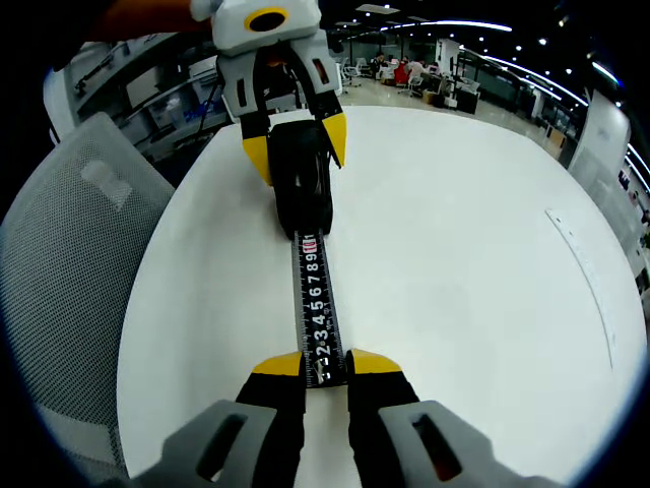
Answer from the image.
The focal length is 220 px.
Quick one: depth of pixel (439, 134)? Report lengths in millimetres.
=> 354 mm
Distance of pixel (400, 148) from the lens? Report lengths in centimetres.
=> 29.7 cm
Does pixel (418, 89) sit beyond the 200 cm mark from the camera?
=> yep
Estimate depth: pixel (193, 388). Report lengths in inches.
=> 4.2 in
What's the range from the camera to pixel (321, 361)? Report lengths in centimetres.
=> 10.9 cm
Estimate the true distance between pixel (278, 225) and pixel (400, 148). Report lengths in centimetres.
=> 23.2 cm
